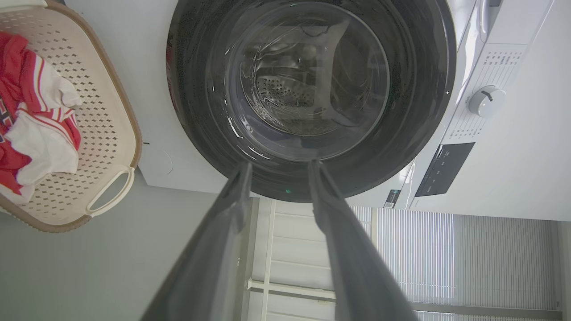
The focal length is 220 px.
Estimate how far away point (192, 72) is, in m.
0.392
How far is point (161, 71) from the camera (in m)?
0.434
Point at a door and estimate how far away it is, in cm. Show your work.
Position in the image: (415, 89)
Edge pixels: (172, 101), (447, 101)
Span in the image = 447 - 172 = 275 px
True span ≈ 48.8 cm
Distance = focal length · true span / span in the image = 220 · 48.8 / 275 = 39.0 cm
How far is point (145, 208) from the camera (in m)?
0.693
